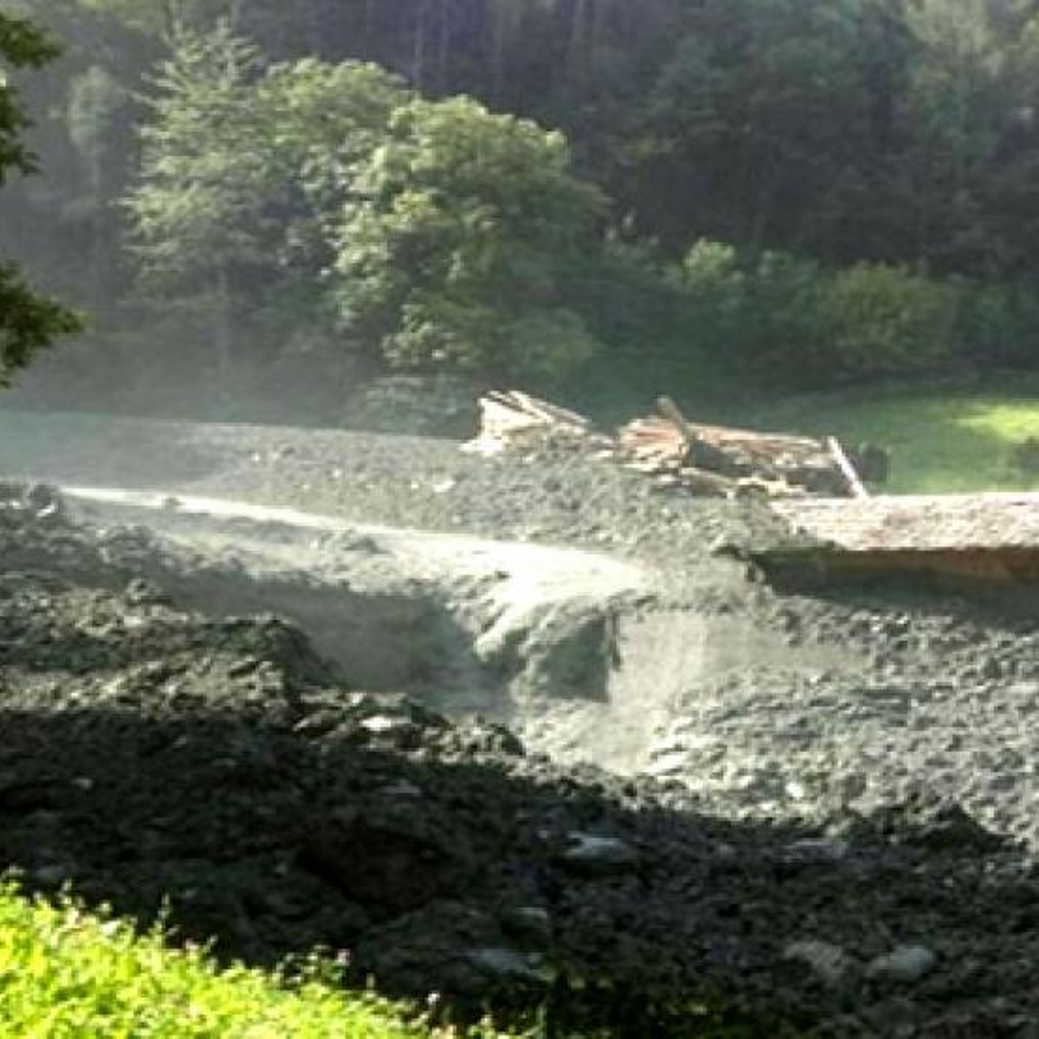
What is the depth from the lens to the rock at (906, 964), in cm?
1091.4
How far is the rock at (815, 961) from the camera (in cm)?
1087.5
